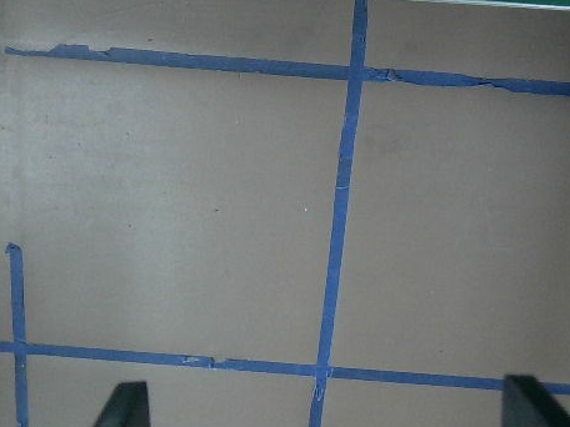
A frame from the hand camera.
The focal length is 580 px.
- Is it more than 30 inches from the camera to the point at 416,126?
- No
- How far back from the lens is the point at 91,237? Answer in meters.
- Around 0.447 meters.
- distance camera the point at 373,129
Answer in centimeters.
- The point at 373,129 sits about 41.9 centimeters away.
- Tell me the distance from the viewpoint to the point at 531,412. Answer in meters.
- Looks like 0.131 meters.
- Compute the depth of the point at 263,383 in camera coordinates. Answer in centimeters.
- It's about 48.2 centimeters away.
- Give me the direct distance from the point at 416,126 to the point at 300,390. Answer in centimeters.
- Close to 23.4 centimeters.
